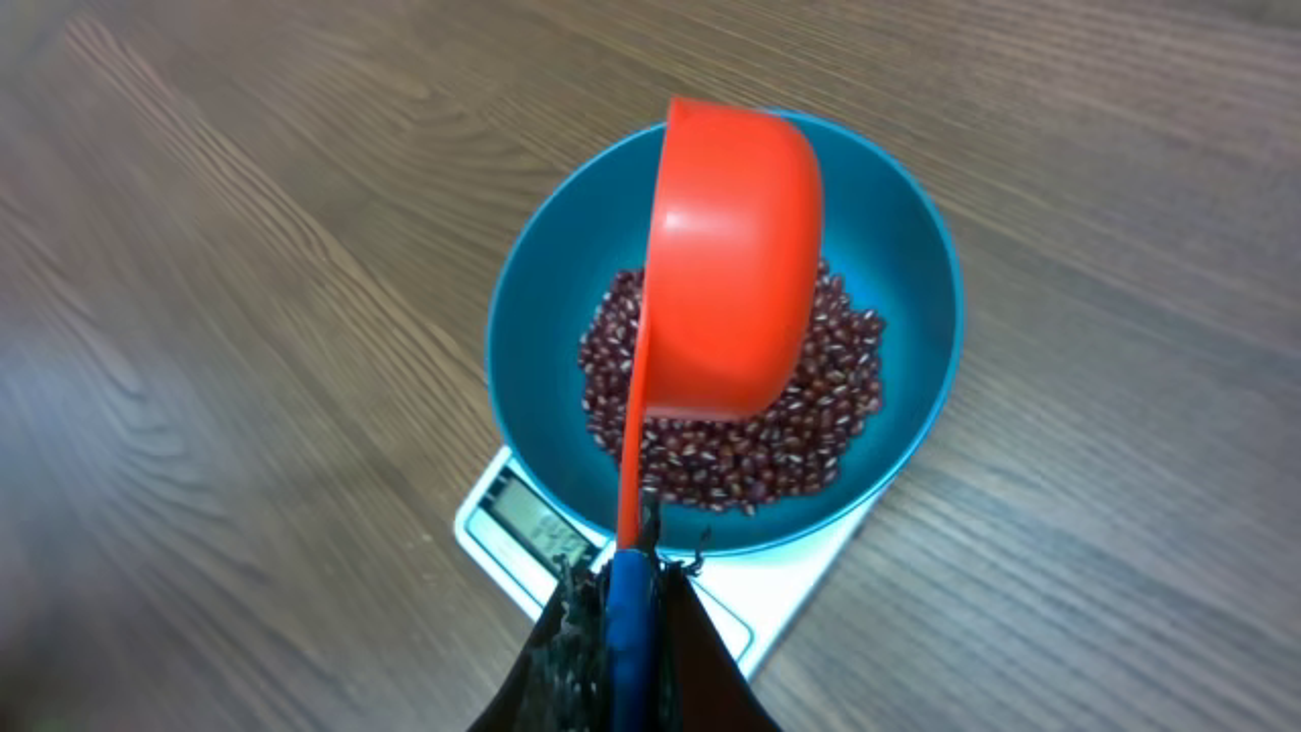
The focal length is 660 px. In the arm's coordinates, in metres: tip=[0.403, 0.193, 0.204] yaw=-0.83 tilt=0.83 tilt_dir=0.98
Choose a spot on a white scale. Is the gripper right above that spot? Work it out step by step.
White scale: pixel (517, 529)
Spot straight below the gripper: (764, 613)
Error right in the picture ≈ -0.116 m
Error up in the picture ≈ 0.037 m
Picture right, in the arm's axes = (cos(yaw), sin(yaw)) = (cos(-0.83), sin(-0.83)) = (0.675, -0.738)
Picture up, in the arm's axes = (-sin(yaw), cos(yaw)) = (0.738, 0.675)
Move = error right × picture right + error up × picture up = -0.116 × (0.675, -0.738) + 0.037 × (0.738, 0.675) = (-0.051, 0.111) m
Target = tip + move = (0.403, 0.193) + (-0.051, 0.111) = (0.352, 0.304) m
Length of the move = √((-0.051)² + 0.111²) = 0.122 m
Lined up (within 0.02 m)? 0.122 ≥ 0.02, so no
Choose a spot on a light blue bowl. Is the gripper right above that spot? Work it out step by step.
Light blue bowl: pixel (887, 247)
Spot straight below the gripper: (764, 613)
Error right in the picture ≈ 0.059 m
Error up in the picture ≈ 0.133 m
Picture right, in the arm's axes = (cos(yaw), sin(yaw)) = (cos(-0.83), sin(-0.83)) = (0.675, -0.738)
Picture up, in the arm's axes = (-sin(yaw), cos(yaw)) = (0.738, 0.675)
Move = error right × picture right + error up × picture up = 0.059 × (0.675, -0.738) + 0.133 × (0.738, 0.675) = (0.138, 0.046) m
Target = tip + move = (0.403, 0.193) + (0.138, 0.046) = (0.541, 0.239) m
Length of the move = √(0.138² + 0.046²) = 0.145 m
Lined up (within 0.02 m)? 0.145 ≥ 0.02, so no
